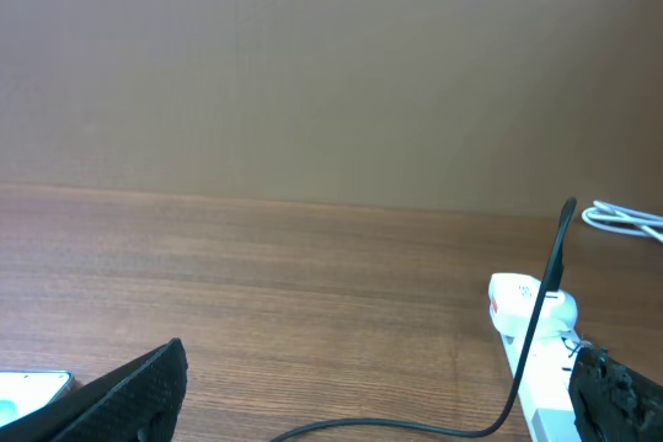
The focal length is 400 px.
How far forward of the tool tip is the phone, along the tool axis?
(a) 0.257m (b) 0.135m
(b)
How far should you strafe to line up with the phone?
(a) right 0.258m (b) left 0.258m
(b)
